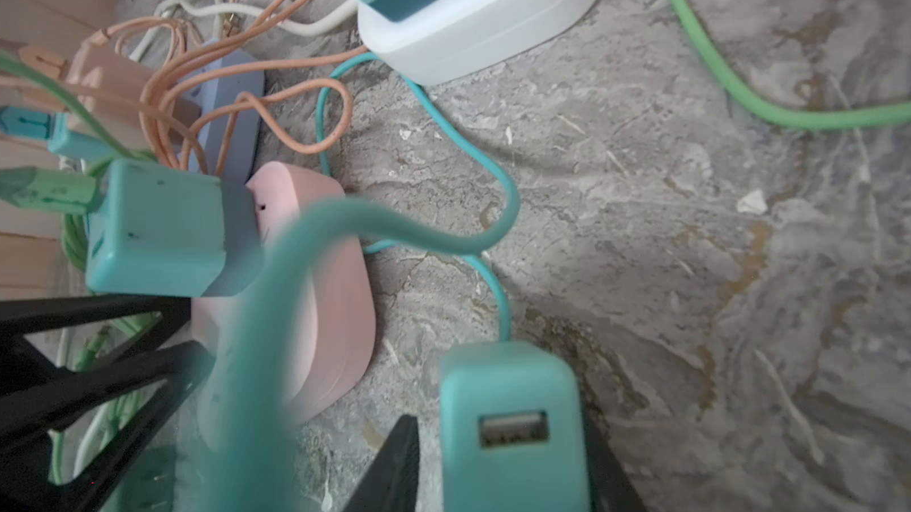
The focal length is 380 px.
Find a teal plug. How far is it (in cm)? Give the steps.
Pixel: (517, 489)
Edge pixels: (442, 457), (585, 451)
Size in pixels = √((585 − 442)² + (457 − 451)²) = 143 px
Real size ≈ 2.4 cm
Depth = focal length × real size / size in pixels = 380 × 2.4 / 143 = 6.4 cm
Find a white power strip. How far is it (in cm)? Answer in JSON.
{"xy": [502, 11], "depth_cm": 12.1}
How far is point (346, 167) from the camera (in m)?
0.189
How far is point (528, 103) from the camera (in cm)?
13.8
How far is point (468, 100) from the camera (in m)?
0.154
